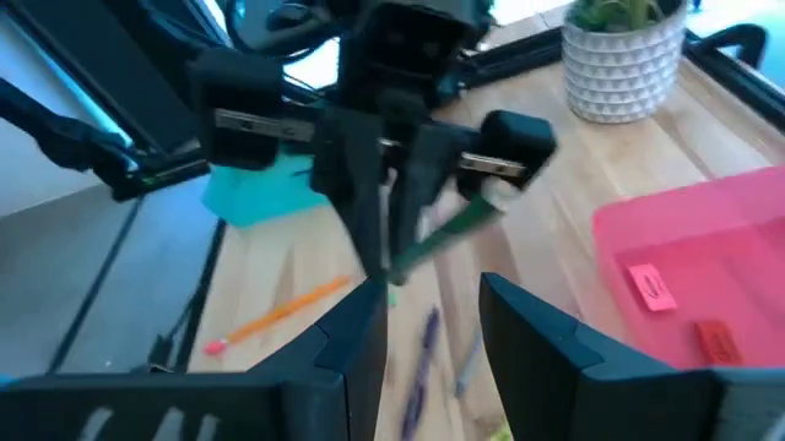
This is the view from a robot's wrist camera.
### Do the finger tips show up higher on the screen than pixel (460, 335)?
yes

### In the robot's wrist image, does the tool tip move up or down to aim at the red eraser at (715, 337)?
down

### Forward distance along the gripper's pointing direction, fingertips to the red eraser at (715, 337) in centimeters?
17.8

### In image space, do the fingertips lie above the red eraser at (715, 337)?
yes

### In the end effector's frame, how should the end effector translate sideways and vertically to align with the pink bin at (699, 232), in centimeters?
right by 29.0 / down by 9.3

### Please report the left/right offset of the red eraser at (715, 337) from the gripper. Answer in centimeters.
right by 25.1

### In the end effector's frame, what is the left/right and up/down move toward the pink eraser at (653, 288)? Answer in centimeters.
right by 22.3 / down by 13.1

